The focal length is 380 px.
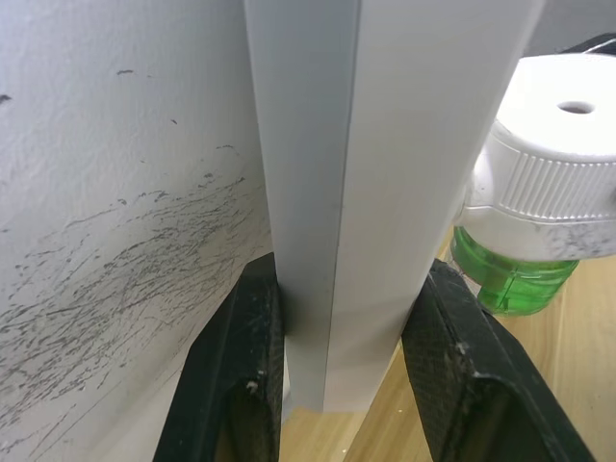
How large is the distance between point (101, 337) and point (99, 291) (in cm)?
1.5

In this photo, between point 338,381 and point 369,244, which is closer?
point 369,244

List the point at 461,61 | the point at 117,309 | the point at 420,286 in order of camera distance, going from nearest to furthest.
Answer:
the point at 461,61, the point at 420,286, the point at 117,309

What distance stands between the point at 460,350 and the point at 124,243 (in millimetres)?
72

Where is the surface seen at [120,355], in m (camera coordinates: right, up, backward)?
(-0.052, -0.034, -0.104)

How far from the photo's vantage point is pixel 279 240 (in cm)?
6.5

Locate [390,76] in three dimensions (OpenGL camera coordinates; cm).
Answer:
(1.0, 1.9, -4.7)

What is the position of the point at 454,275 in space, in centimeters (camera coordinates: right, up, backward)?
(2.9, -0.9, -7.5)

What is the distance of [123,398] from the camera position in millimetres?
112

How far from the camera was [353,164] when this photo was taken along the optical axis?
0.053 metres

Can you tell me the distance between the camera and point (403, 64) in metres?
0.046

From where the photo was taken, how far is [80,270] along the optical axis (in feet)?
0.259

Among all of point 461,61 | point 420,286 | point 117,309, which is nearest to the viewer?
point 461,61

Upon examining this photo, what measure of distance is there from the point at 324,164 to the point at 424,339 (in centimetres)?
3.8

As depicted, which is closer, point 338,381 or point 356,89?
point 356,89

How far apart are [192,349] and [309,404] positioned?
2.42 inches

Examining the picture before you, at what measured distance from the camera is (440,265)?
0.254 ft

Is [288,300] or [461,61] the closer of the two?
[461,61]

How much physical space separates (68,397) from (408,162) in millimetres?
99

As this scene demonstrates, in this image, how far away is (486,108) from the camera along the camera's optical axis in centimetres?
5.0

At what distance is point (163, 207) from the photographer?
0.290 ft

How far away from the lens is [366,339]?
8.0cm
